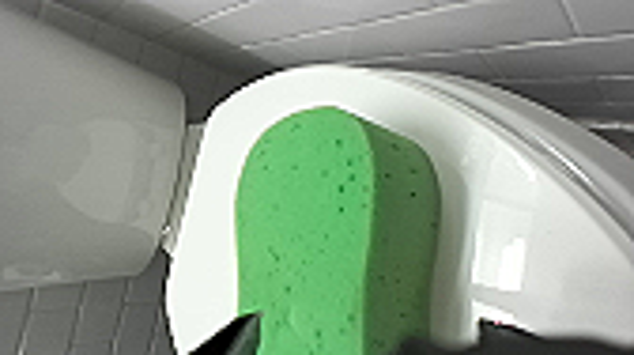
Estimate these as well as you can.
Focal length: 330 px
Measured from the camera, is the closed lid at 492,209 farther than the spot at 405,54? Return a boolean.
False

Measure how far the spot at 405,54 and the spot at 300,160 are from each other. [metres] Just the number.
0.25

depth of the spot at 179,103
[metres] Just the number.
0.54

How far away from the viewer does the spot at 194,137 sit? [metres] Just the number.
0.54

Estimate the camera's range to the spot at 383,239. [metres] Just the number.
0.15

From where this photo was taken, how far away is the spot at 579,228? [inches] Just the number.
6

